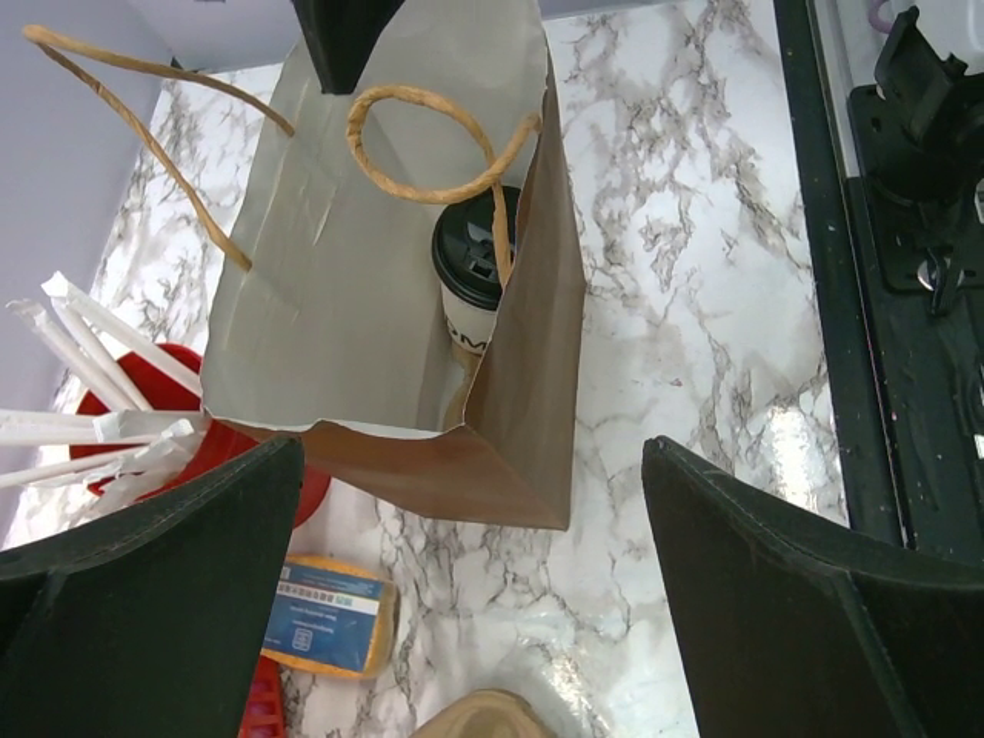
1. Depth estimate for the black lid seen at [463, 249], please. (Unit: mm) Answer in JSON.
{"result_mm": 372}
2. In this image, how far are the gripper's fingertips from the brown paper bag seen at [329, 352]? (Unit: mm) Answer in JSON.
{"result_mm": 198}
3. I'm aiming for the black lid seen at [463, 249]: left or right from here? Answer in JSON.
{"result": "left"}
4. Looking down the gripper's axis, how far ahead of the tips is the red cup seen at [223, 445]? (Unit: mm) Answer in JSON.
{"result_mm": 126}
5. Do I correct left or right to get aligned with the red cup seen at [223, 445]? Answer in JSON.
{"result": "left"}
